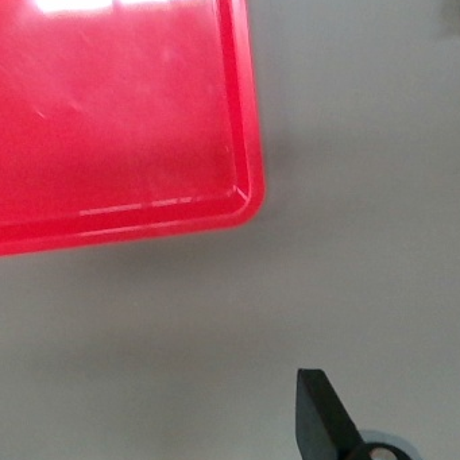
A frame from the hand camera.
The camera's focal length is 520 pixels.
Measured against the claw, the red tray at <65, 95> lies left.
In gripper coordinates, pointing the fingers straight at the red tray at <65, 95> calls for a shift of 9.6cm left and 11.6cm up.
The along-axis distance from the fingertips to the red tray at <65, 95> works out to 34.3cm.
